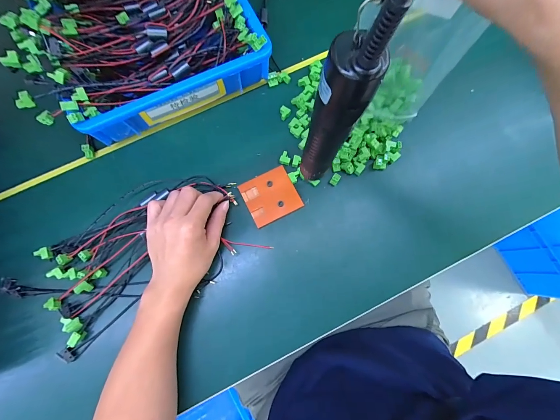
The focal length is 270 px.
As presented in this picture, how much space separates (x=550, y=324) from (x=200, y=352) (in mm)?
1263

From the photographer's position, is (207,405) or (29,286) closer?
(29,286)

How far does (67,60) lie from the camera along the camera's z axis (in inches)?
14.64

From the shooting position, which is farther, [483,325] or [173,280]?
[483,325]

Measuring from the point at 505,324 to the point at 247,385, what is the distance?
1028 mm

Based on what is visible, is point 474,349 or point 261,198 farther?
point 474,349

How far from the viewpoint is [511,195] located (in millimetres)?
400

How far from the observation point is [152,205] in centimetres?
37.0

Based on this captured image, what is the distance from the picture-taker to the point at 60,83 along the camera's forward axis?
1.188 feet

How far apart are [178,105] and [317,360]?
0.447 m

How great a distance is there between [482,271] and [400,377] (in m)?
0.982

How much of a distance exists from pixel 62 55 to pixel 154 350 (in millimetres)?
403

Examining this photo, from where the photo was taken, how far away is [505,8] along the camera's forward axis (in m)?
0.211

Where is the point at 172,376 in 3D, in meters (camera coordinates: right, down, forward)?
(-0.135, 0.209, 0.344)

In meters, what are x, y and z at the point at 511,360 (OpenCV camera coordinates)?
(0.811, 0.527, 0.961)

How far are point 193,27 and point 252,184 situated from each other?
25.0 cm

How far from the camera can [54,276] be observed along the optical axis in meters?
0.392

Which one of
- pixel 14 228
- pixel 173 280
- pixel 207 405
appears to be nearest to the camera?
pixel 173 280

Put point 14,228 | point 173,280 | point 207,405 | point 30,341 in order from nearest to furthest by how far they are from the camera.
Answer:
point 173,280, point 30,341, point 14,228, point 207,405

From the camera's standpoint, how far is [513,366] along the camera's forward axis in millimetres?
951

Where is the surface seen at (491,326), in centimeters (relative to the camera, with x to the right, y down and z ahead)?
(78.5, 43.2, 102.1)

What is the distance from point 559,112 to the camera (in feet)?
0.804

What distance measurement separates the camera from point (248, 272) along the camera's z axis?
1.308ft
